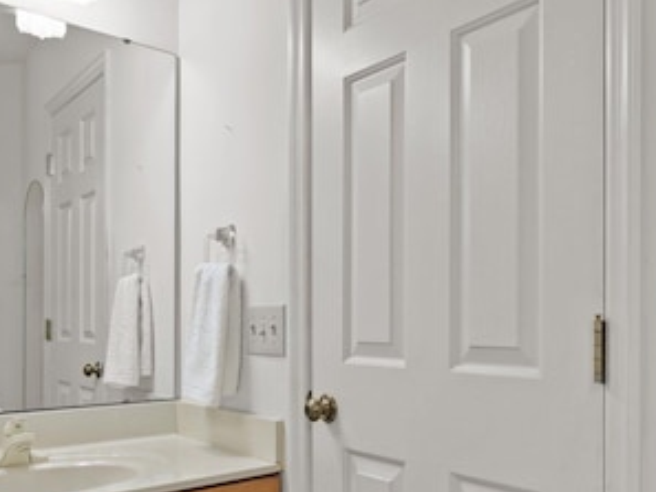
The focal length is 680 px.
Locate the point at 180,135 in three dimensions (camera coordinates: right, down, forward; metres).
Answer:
(-0.44, -0.32, 2.17)

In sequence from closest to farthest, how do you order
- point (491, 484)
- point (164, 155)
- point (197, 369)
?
point (491, 484), point (197, 369), point (164, 155)

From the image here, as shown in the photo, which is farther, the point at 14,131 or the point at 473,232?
the point at 14,131

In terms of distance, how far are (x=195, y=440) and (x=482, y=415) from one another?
3.56 ft

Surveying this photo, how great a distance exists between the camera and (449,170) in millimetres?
1237

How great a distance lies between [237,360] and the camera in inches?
69.6

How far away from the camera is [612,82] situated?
98 cm

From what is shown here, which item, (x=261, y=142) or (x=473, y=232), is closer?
(x=473, y=232)

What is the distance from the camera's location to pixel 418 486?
4.08 feet

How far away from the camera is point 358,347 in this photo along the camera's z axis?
1442mm

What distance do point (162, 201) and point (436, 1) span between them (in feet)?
3.64

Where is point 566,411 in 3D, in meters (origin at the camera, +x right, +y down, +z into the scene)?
(0.36, 0.25, 0.98)

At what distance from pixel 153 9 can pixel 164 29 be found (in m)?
0.06

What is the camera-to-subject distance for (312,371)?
1564 millimetres

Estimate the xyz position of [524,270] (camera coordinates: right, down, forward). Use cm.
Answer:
(32, 4, 109)

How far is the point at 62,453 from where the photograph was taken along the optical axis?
1820 millimetres

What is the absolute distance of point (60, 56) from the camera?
2027mm

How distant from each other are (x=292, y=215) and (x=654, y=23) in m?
0.89

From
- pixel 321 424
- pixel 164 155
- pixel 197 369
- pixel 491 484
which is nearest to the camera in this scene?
pixel 491 484

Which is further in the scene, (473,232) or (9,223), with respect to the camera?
(9,223)

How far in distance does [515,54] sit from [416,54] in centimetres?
25

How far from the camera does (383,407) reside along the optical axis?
4.42ft

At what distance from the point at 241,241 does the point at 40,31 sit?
2.61 feet
